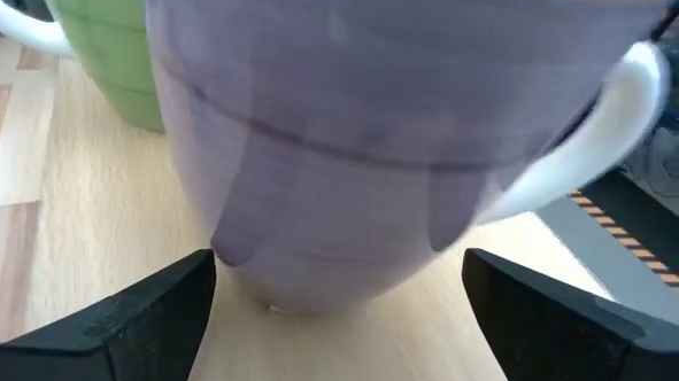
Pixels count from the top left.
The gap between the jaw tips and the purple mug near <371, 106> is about 2.5 inches.
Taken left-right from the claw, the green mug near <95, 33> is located 3.3 inches to the left.
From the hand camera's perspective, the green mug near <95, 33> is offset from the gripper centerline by 2.5 inches up.
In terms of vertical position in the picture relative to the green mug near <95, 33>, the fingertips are further down.
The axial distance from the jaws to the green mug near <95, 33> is 1.7 inches.
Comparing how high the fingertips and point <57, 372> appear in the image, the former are higher.
